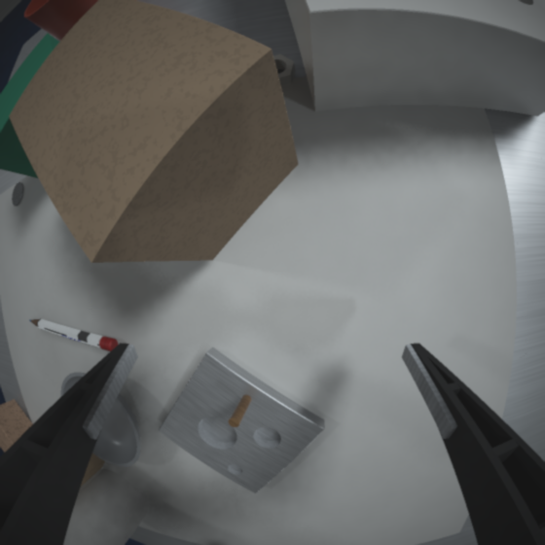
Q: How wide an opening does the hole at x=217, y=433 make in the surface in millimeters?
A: 26
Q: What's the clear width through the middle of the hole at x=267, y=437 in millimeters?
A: 16
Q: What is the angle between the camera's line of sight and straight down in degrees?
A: 10
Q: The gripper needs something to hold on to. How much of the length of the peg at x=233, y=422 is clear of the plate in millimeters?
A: 25
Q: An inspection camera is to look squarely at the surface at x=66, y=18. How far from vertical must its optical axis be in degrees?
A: 89
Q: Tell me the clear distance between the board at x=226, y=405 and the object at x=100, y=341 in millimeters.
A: 55
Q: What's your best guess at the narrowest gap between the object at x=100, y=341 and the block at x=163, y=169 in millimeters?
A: 89
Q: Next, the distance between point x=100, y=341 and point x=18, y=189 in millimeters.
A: 188
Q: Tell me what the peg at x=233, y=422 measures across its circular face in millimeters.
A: 6
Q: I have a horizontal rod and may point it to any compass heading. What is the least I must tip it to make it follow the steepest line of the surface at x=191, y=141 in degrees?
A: 90
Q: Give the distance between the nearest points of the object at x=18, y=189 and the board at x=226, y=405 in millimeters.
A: 240
